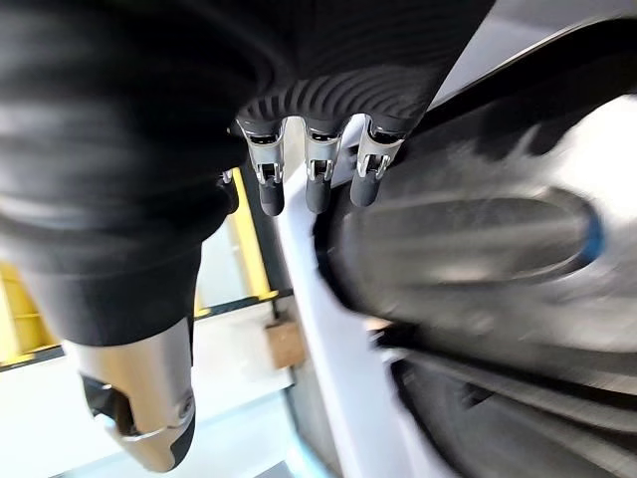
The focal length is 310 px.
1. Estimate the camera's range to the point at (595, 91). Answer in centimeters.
approx. 13.5 cm
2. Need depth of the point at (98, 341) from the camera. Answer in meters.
approx. 0.063 m
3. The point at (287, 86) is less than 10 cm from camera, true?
yes
